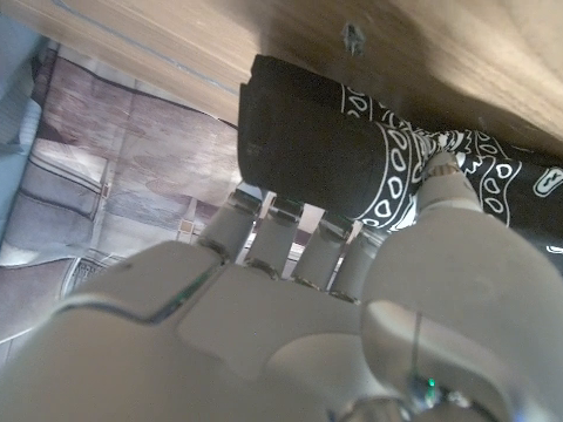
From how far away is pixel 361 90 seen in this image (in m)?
0.177

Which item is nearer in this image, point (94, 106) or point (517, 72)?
point (517, 72)

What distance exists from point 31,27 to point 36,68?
6.3 centimetres

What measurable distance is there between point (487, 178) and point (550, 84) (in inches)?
1.76

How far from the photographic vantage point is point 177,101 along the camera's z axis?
580 mm

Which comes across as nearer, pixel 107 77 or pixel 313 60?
pixel 313 60

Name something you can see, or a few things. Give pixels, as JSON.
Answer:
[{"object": "rolled bandana", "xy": [313, 140]}]

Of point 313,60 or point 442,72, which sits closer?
point 442,72

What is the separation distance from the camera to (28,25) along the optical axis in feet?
1.657

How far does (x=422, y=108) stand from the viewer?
16.0 centimetres

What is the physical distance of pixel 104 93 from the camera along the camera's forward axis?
58.9cm

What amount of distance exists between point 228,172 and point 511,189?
0.530 metres

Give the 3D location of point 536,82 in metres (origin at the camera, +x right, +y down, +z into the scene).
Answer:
(0.108, -0.051, 0.097)

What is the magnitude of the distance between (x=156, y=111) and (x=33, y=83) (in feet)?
0.637

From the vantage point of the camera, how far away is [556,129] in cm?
11.7

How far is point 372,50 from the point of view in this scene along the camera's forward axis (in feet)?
0.431

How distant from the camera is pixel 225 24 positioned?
181 mm

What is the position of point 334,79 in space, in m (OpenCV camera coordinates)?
(0.038, -0.083, 0.178)
